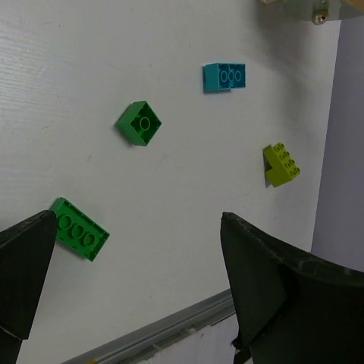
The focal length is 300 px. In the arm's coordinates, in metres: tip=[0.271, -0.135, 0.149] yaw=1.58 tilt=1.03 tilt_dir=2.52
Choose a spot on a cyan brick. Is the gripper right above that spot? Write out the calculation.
Cyan brick: pixel (225, 76)
Spot straight below the gripper: (27, 191)
Offset right in the picture ≈ 0.242 m
Offset up in the picture ≈ 0.127 m
Picture right, in the arm's axes = (cos(yaw), sin(yaw)) = (cos(1.58), sin(1.58)) = (-0.009, 1.000)
Picture up, in the arm's axes = (-sin(yaw), cos(yaw)) = (-1.000, -0.009)
Move = offset right · picture right + offset up · picture up = 0.242 · (-0.009, 1.000) + 0.127 · (-1.000, -0.009) = (-0.129, 0.241) m
Target = tip + move = (0.271, -0.135) + (-0.129, 0.241) = (0.142, 0.106) m
Distance to move = √((-0.129)² + 0.241²) = 0.273 m
Lined up (within 0.02 m)? 0.273 ≥ 0.02, so no
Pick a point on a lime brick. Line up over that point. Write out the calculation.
Lime brick: pixel (281, 164)
Spot straight below the gripper: (27, 191)
Offset right in the picture ≈ 0.400 m
Offset up in the picture ≈ 0.010 m
Picture right, in the arm's axes = (cos(yaw), sin(yaw)) = (cos(1.58), sin(1.58)) = (-0.009, 1.000)
Picture up, in the arm's axes = (-sin(yaw), cos(yaw)) = (-1.000, -0.009)
Move = offset right · picture right + offset up · picture up = 0.400 · (-0.009, 1.000) + 0.010 · (-1.000, -0.009) = (-0.014, 0.400) m
Target = tip + move = (0.271, -0.135) + (-0.014, 0.400) = (0.257, 0.265) m
Distance to move = √((-0.014)² + 0.400²) = 0.400 m
Lined up to begin with (within 0.02 m)? 0.400 ≥ 0.02, so no
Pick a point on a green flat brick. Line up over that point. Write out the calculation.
Green flat brick: pixel (79, 228)
Spot straight below the gripper: (27, 191)
Offset right in the picture ≈ 0.044 m
Offset up in the picture ≈ -0.038 m
Picture right, in the arm's axes = (cos(yaw), sin(yaw)) = (cos(1.58), sin(1.58)) = (-0.009, 1.000)
Picture up, in the arm's axes = (-sin(yaw), cos(yaw)) = (-1.000, -0.009)
Move = offset right · picture right + offset up · picture up = 0.044 · (-0.009, 1.000) + (-0.038) · (-1.000, -0.009) = (0.038, 0.044) m
Target = tip + move = (0.271, -0.135) + (0.038, 0.044) = (0.309, -0.091) m
Distance to move = √(0.038² + 0.044²) = 0.058 m
Lined up to begin with (within 0.02 m)? 0.058 ≥ 0.02, so no
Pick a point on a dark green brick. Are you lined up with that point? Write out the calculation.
Dark green brick: pixel (139, 124)
Spot straight below the gripper: (27, 191)
Offset right in the picture ≈ 0.102 m
Offset up in the picture ≈ 0.059 m
Picture right, in the arm's axes = (cos(yaw), sin(yaw)) = (cos(1.58), sin(1.58)) = (-0.009, 1.000)
Picture up, in the arm's axes = (-sin(yaw), cos(yaw)) = (-1.000, -0.009)
Move = offset right · picture right + offset up · picture up = 0.102 · (-0.009, 1.000) + 0.059 · (-1.000, -0.009) = (-0.060, 0.101) m
Target = tip + move = (0.271, -0.135) + (-0.060, 0.101) = (0.211, -0.034) m
Distance to move = √((-0.060)² + 0.101²) = 0.117 m
Lined up (within 0.02 m)? 0.117 ≥ 0.02, so no
